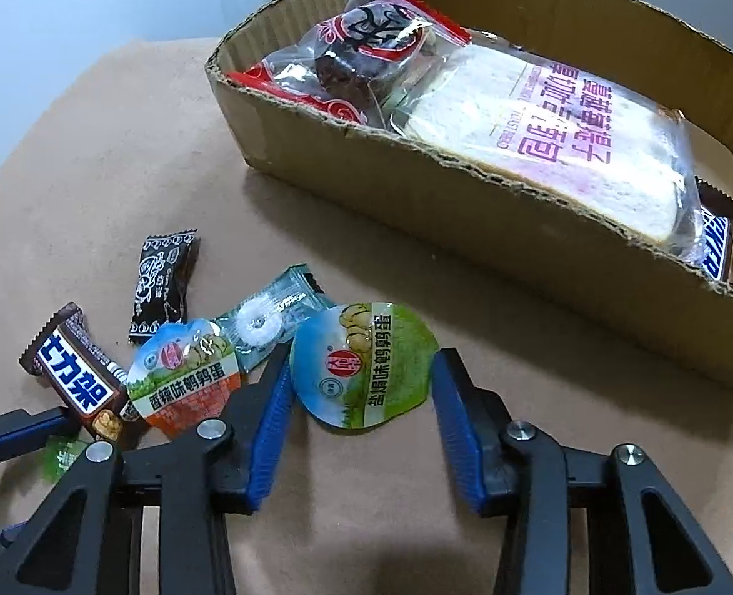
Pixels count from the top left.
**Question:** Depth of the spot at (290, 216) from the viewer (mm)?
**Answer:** 159 millimetres

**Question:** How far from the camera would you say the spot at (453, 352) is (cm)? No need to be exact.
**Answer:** 11 centimetres

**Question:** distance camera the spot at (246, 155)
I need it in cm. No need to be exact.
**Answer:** 16 centimetres

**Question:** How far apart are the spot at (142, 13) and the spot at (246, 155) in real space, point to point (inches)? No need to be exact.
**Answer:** 14 inches

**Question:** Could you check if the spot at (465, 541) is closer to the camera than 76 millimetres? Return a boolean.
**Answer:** false

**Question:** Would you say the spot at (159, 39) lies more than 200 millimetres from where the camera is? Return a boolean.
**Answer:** true

